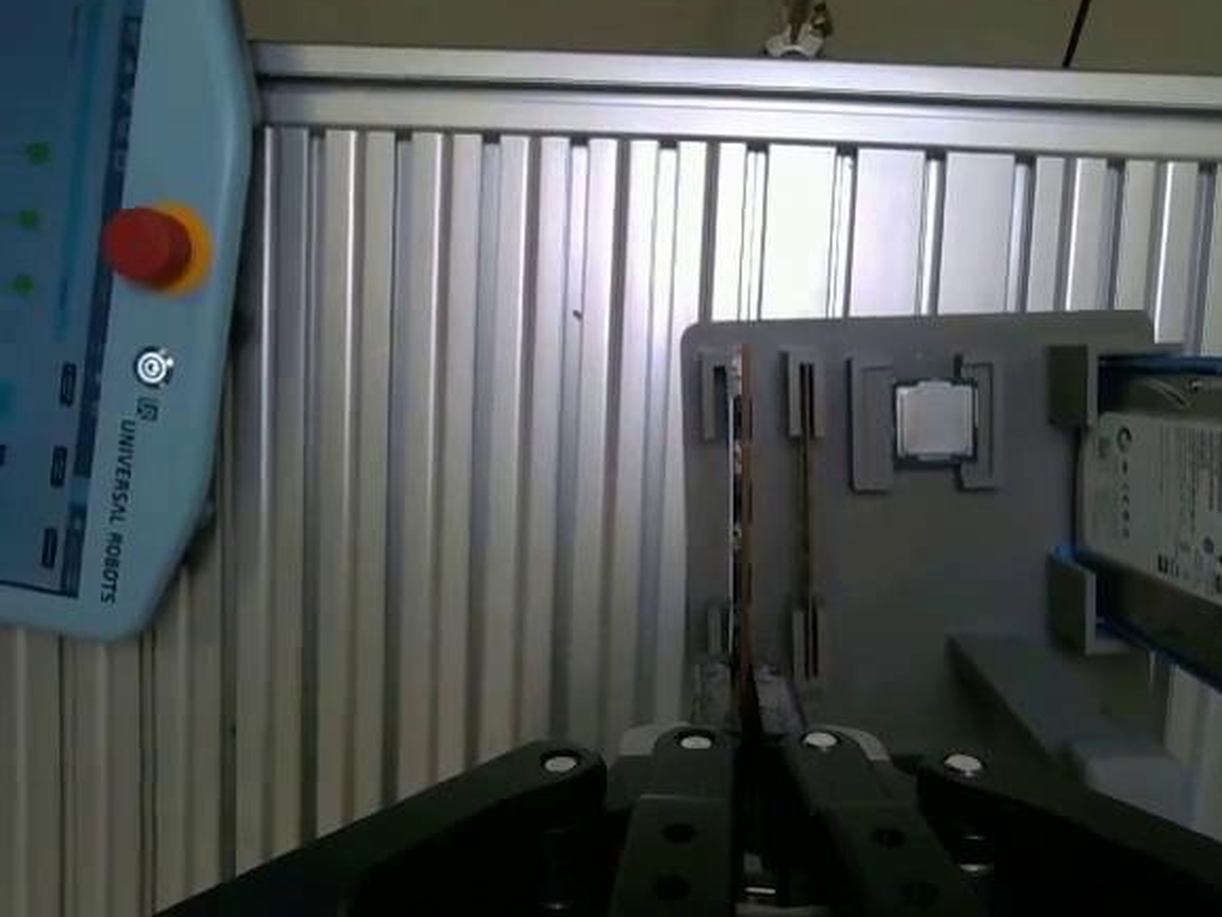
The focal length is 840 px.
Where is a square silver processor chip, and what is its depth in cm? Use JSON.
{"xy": [934, 410], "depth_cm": 35.1}
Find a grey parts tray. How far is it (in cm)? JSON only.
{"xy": [938, 525], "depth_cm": 36.5}
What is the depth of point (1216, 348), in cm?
36.1
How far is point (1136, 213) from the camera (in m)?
0.358
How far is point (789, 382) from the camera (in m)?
0.349
